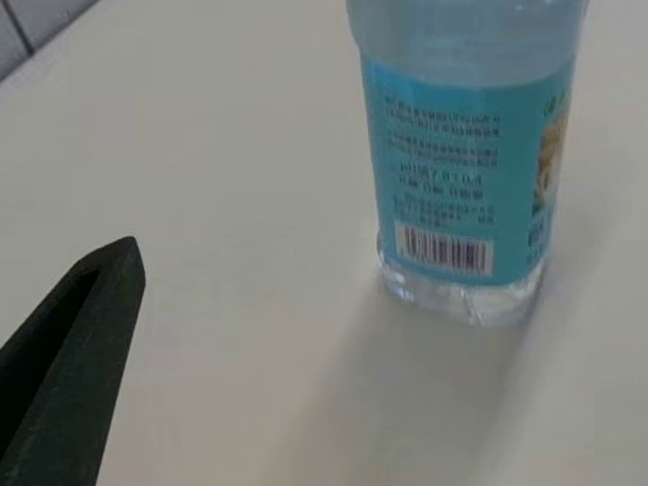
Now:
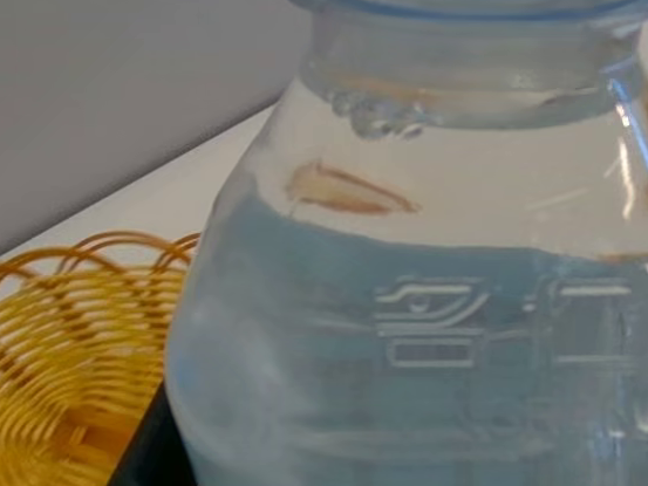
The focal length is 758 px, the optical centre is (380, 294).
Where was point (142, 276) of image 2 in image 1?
out of view
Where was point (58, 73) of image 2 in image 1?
out of view
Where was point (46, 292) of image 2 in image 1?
out of view
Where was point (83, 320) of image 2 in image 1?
out of view
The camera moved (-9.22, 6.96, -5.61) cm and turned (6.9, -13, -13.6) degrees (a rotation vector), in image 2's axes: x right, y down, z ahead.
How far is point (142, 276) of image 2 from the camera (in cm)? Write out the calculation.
In image 1: out of view, so can't triangulate
Depth ≈ 27.9 cm
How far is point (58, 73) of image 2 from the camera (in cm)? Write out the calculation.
In image 1: out of view, so can't triangulate
Depth ≈ 33.6 cm
